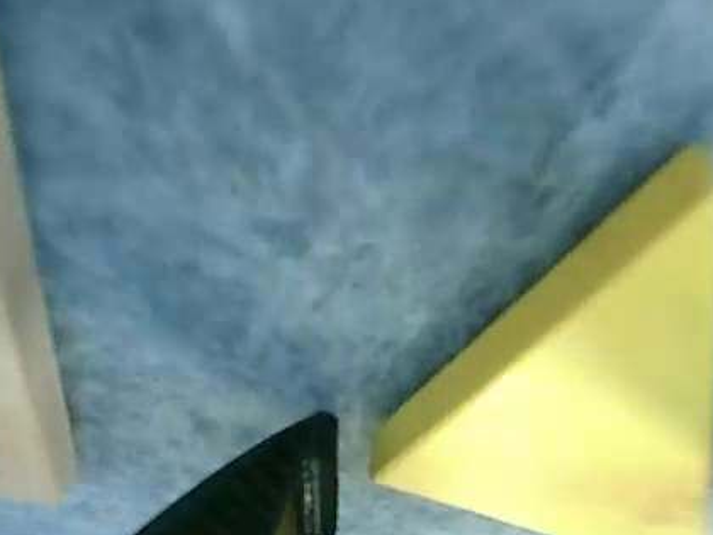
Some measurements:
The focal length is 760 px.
the point at (150, 143) → the yellow triangle located at (588, 398) length:
2 in
the point at (676, 484) / the point at (432, 534) distance:
2 in
Euclidean distance the point at (36, 427) to the point at (489, 204):
3 in
depth reading for the yellow triangle located at (588, 398):
4 in
the point at (36, 427) depth value:
4 in
camera depth of the point at (338, 185):
3 in
distance from camera to the point at (488, 175):
3 in
nearest to cam (the point at (489, 204)|the point at (432, 534)):
the point at (489, 204)
